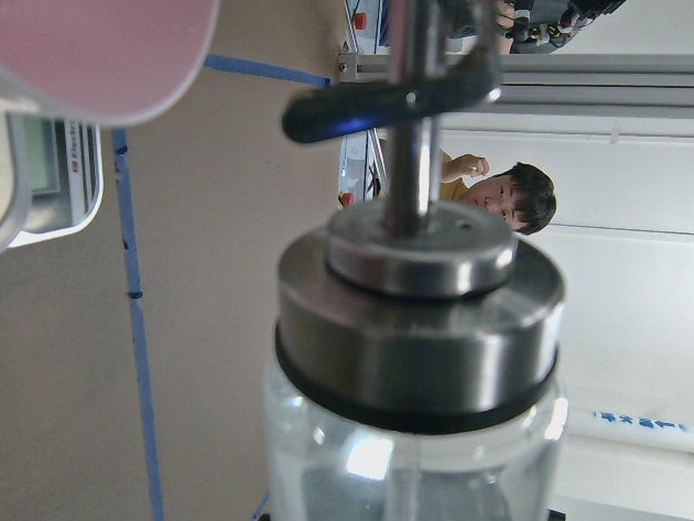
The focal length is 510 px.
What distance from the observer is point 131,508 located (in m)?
0.29

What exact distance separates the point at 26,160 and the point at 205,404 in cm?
23.3

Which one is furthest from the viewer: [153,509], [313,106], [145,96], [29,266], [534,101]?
[534,101]

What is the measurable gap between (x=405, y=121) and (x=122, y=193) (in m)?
0.15

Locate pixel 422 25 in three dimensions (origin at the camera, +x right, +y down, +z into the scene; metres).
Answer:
(0.030, -0.092, 0.199)

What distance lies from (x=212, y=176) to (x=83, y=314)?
137mm

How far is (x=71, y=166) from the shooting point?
201mm

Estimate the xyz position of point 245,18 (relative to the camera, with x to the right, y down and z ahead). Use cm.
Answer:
(-7.4, -17.7, 37.2)

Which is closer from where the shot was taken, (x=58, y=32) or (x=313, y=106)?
(x=58, y=32)

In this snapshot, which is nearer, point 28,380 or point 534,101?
point 28,380

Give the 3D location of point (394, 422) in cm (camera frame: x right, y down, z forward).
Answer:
(2.2, 7.6, 23.9)

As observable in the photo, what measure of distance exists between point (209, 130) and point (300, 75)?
0.18 meters

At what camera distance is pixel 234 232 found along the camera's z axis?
385 millimetres

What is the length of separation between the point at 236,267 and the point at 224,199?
0.06 metres

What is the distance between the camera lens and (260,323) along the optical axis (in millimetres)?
450

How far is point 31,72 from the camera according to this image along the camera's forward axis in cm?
9.4

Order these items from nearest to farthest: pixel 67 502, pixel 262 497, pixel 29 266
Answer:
pixel 29 266
pixel 67 502
pixel 262 497

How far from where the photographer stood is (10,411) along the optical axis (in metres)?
0.21

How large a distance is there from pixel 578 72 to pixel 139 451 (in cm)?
51.9

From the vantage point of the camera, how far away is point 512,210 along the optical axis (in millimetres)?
1458

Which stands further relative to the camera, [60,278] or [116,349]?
[116,349]

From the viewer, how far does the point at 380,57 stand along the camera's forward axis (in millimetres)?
569

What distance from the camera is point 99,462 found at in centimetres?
26.4
